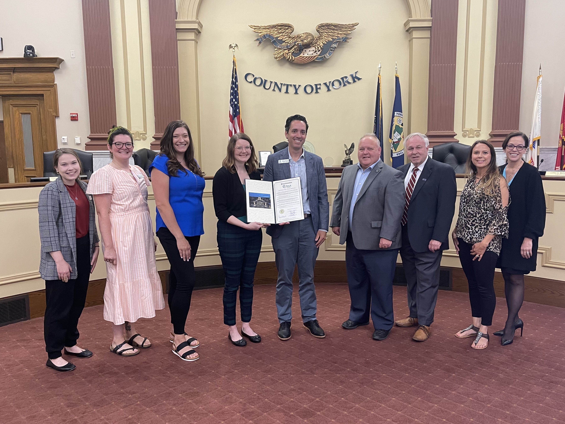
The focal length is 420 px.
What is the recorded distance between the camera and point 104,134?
5.93 m

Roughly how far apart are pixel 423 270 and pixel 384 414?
1165mm

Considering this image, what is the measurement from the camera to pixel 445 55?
5.68 m

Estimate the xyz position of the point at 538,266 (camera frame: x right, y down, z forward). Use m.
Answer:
(2.31, 0.49, 3.72)

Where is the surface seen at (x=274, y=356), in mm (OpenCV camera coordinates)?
(-48, 924, 2705)

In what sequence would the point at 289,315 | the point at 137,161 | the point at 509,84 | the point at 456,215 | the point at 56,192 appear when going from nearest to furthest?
the point at 56,192 < the point at 289,315 < the point at 456,215 < the point at 137,161 < the point at 509,84

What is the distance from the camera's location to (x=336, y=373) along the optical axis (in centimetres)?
247

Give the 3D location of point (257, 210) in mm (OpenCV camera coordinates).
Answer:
(-162, -13, 2708)

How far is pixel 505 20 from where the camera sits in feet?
18.1

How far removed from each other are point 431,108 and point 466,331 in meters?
3.74

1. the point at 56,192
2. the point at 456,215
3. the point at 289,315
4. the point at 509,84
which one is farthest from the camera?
the point at 509,84

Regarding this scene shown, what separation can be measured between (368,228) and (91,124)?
4663mm

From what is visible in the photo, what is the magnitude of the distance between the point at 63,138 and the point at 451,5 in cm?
577

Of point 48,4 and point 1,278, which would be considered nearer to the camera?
point 1,278

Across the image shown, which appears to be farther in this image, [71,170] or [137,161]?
[137,161]

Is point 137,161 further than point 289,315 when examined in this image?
Yes

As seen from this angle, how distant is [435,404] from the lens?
2114 millimetres

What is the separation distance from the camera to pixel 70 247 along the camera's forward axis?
98.2 inches

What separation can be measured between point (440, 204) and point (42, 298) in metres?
3.26

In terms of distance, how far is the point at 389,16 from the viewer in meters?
5.95

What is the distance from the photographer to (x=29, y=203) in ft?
11.2

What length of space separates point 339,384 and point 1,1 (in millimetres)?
6717

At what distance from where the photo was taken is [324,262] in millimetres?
4484
